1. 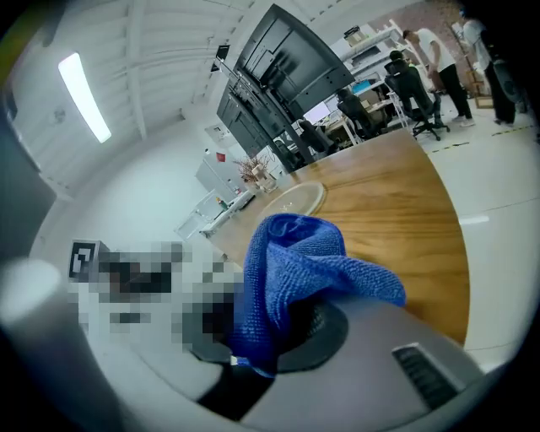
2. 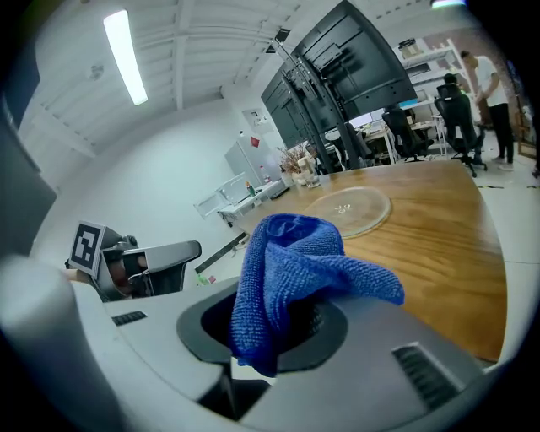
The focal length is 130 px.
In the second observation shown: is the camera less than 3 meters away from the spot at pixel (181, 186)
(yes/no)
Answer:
Yes
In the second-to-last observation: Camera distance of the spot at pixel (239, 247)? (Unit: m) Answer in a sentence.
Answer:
The spot at pixel (239, 247) is at a depth of 0.42 meters.
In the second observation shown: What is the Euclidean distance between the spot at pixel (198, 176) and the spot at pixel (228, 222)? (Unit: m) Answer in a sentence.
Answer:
The straight-line distance between the spot at pixel (198, 176) and the spot at pixel (228, 222) is 0.95 meters.
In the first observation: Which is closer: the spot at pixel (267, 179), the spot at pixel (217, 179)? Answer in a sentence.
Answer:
Between the spot at pixel (217, 179) and the spot at pixel (267, 179), the nearer to the camera turns out to be the spot at pixel (267, 179).
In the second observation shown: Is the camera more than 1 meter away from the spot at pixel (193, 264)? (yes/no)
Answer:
Yes
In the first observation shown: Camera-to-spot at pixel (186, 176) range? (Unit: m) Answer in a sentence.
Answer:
From the look of it, the spot at pixel (186, 176) is 2.00 meters from the camera.
